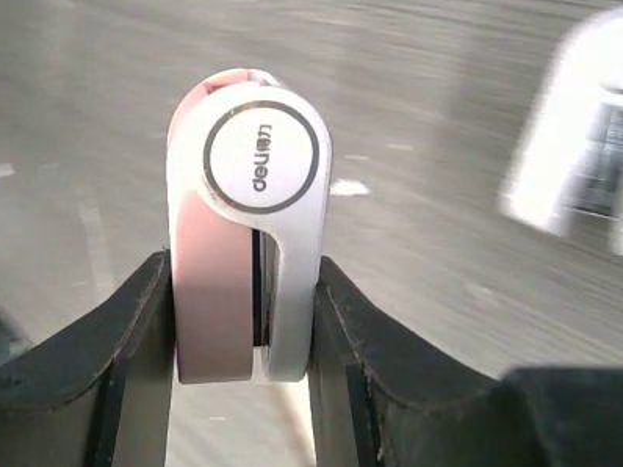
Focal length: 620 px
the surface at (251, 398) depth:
0.289 meters.
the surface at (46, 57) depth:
0.361 meters.
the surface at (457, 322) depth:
0.226 meters.
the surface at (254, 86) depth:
0.106 meters.
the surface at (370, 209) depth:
0.241 meters.
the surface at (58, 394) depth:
0.067 meters.
